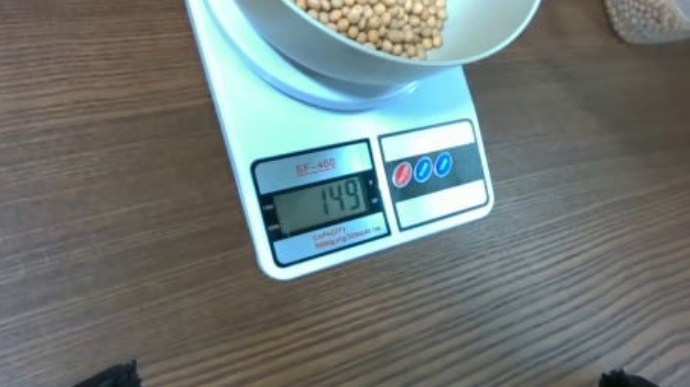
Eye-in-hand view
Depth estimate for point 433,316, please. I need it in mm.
about 291 mm

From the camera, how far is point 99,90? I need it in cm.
about 25.2 cm

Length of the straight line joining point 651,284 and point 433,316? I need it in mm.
about 199 mm

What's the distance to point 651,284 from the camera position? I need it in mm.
about 363 mm

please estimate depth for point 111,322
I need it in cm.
about 23.3 cm

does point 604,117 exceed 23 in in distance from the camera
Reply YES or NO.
NO

